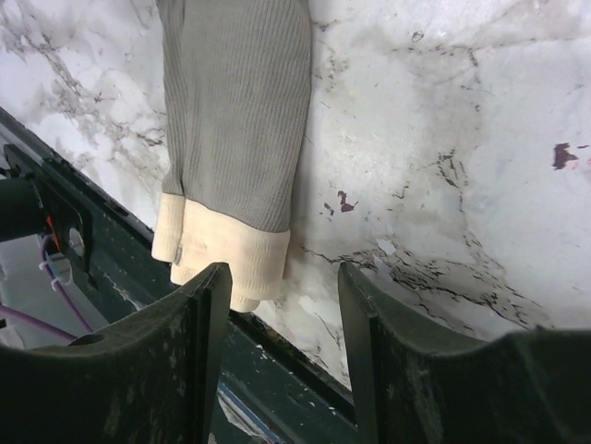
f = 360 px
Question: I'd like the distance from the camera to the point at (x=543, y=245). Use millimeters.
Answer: It's about 115 millimeters away.

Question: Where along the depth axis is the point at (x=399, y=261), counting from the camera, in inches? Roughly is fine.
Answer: The point at (x=399, y=261) sits about 6 inches away.

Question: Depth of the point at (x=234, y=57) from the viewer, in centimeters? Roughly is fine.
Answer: The point at (x=234, y=57) sits about 15 centimeters away.

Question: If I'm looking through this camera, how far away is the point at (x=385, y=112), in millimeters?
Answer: The depth is 136 millimeters.

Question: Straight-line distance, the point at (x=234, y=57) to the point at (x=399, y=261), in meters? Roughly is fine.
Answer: Looks like 0.11 meters.

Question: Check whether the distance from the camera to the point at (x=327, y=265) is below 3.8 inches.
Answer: No.

